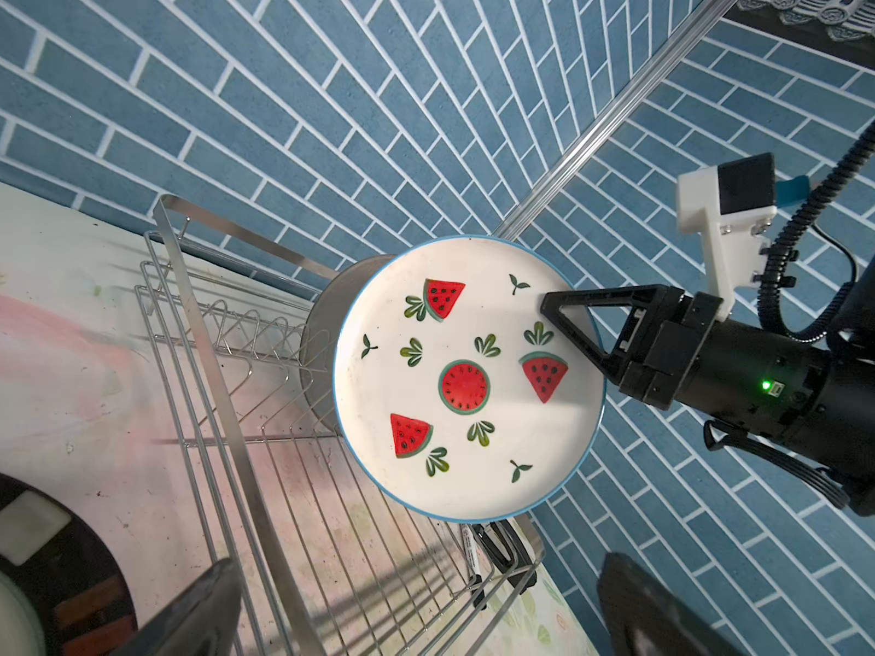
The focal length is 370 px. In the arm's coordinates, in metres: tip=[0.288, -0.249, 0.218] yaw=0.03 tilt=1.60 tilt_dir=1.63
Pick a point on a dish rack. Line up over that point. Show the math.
Dish rack: pixel (362, 581)
Spot straight below the gripper: below the picture
Error right in the picture ≈ 0.124 m
Error up in the picture ≈ 0.170 m
Picture right, in the arm's axes = (cos(yaw), sin(yaw)) = (cos(0.03), sin(0.03)) = (1.000, 0.030)
Picture up, in the arm's axes = (-sin(yaw), cos(yaw)) = (-0.030, 1.000)
Move = error right × picture right + error up × picture up = 0.124 × (1.000, 0.030) + 0.170 × (-0.030, 1.000) = (0.119, 0.174) m
New position = tip + move = (0.288, -0.249) + (0.119, 0.174) = (0.407, -0.075) m
Distance to move = √(0.119² + 0.174²) = 0.211 m
Lined up already (within 0.02 m)? 0.211 ≥ 0.02, so no
